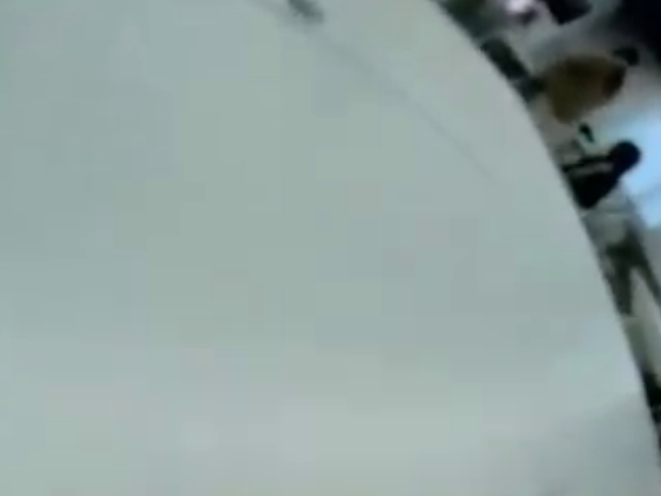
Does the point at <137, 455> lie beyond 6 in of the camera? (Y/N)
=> N.
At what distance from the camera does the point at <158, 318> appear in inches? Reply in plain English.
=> About 4.6 in.
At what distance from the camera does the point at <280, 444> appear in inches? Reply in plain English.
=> Roughly 4.7 in from the viewpoint.
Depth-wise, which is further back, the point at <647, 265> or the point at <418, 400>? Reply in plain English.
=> The point at <647, 265> is deeper.
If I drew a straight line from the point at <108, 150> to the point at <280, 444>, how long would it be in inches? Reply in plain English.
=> About 4.3 in apart.
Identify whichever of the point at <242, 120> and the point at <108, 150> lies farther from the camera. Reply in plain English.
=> It's the point at <242, 120>.
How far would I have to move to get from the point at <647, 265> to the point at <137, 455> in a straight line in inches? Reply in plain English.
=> About 176.2 in.
